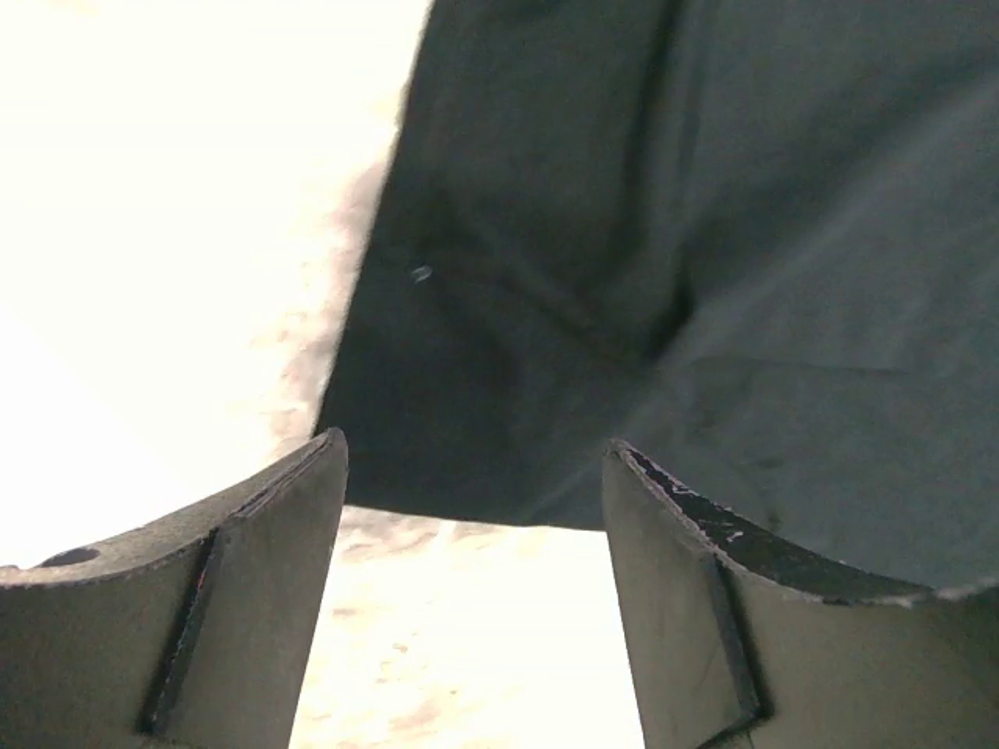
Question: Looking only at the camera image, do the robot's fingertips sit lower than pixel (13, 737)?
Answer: no

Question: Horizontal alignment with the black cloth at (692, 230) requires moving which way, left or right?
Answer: right

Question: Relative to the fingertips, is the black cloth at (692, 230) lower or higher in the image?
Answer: higher

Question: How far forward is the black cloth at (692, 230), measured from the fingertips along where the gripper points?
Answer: 11.0 cm

